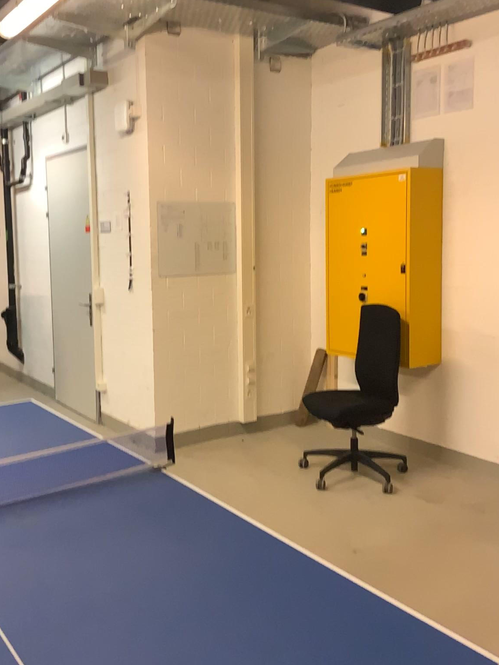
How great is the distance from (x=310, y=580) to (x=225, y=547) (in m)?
0.27

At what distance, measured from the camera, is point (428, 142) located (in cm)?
463

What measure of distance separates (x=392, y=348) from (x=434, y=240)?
31.1 inches

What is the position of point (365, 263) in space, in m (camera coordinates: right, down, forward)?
(0.80, -0.47, 4.77)

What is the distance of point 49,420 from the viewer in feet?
10.3

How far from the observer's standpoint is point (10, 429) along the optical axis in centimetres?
300

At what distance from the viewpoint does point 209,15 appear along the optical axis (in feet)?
15.0

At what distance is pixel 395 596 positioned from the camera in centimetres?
311

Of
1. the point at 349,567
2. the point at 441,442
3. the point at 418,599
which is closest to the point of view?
the point at 418,599

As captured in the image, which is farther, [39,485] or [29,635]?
[39,485]

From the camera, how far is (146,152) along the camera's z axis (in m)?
4.79

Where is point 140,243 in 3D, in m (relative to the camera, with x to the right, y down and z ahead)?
(-0.77, -0.63, 4.88)

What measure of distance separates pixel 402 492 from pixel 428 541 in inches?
26.3

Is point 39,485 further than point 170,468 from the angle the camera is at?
No

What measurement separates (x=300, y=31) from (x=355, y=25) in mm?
393

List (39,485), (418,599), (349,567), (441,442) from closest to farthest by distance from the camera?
(39,485) < (418,599) < (349,567) < (441,442)

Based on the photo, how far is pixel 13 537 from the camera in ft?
6.27

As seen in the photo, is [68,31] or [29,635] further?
[68,31]

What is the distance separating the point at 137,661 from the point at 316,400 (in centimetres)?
313

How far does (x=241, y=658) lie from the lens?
1.38 metres

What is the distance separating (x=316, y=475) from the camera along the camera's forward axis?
15.2ft

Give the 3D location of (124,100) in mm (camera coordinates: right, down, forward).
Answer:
(-880, -1634, 4796)

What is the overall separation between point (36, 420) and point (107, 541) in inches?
55.4
